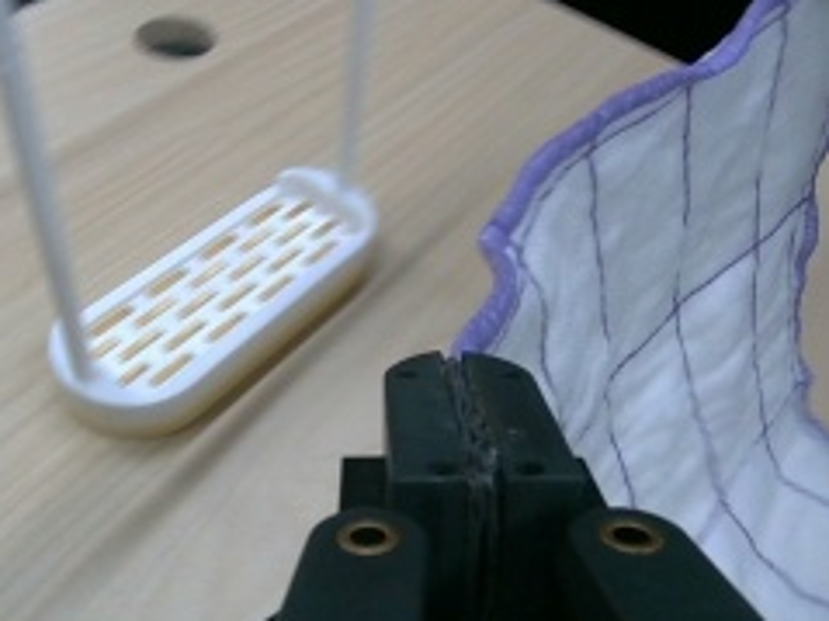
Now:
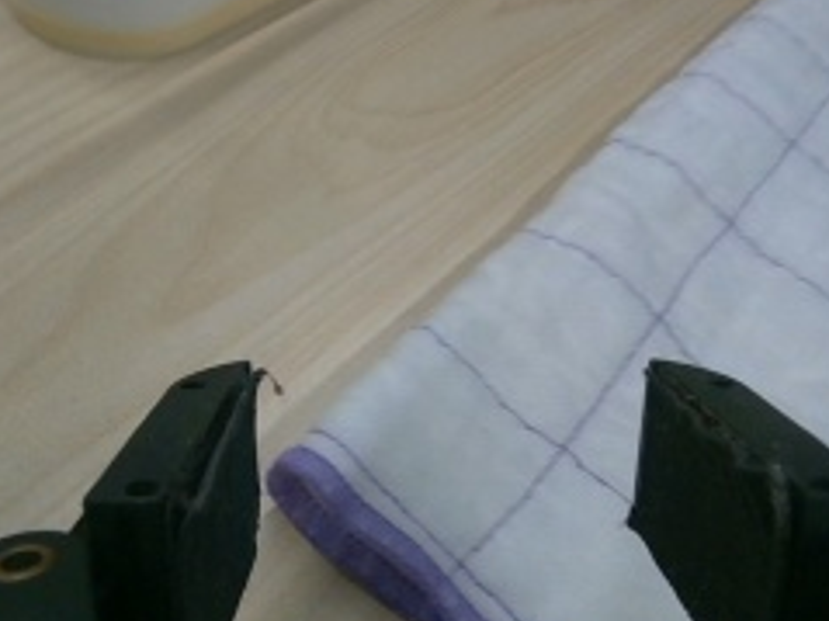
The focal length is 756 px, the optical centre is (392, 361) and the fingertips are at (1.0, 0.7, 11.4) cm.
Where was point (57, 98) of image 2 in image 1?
[107, 478]
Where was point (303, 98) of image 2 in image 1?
[276, 454]
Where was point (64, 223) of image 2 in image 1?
[121, 584]
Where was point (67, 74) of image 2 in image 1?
[112, 456]
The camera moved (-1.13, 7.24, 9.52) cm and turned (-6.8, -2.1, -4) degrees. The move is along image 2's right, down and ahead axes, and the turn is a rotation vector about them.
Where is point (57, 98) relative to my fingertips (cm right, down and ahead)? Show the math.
Same point in image 1: (107, 478)
Lens distortion: small
With the camera's turn undone = (107, 478) rotated by (6.8, 2.1, 4) degrees = (137, 368)
Disparity in y = 368 - 98 = 270 px
Pixels from centre = 368 - 361 = 7 px
Depth = (focal length · move down - pixels from centre · move ahead) / disparity = (756 · 7.24 - 7 · 9.52) / 270 = (5473.44 - 66.64) / 270 = 5406.8 / 270 = 20.0 cm
Right of the camera = (x - centre x) · depth / focal length = (57 - 392) · 20.0 / 756 = -8.9 cm
Down from the camera = (y - centre y) · depth / focal length = (98 - 361) · 20.0 / 756 = -7.0 cm
From the fingertips = (right, down, depth) - fingertips = (-8.9, -7.0, 20.0) - (1.0, 0.7, 11.4) = (-9.9, -7.7, 8.6) cm
Between the fingers? no
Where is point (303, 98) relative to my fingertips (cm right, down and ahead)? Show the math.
Same point in image 1: (276, 454)
Lens distortion: small
With the camera's turn undone = (276, 454) rotated by (6.8, 2.1, 4) degrees = (302, 356)
Disparity in y = 356 - 98 = 258 px
Pixels from centre = 356 - 361 = -5 px
Depth = (focal length · move down - pixels from centre · move ahead) / disparity = (756 · 7.24 - (-5) · 9.52) / 258 = (5473.44 - (-47.6)) / 258 = 5521.04 / 258 = 21.4 cm
Right of the camera = (x - centre x) · depth / focal length = (303 - 392) · 21.4 / 756 = -2.5 cm
Down from the camera = (y - centre y) · depth / focal length = (98 - 361) · 21.4 / 756 = -7.4 cm
From the fingertips = (right, down, depth) - fingertips = (-2.5, -7.4, 21.4) - (1.0, 0.7, 11.4) = (-3.5, -8.1, 10.0) cm
Between the fingers? no
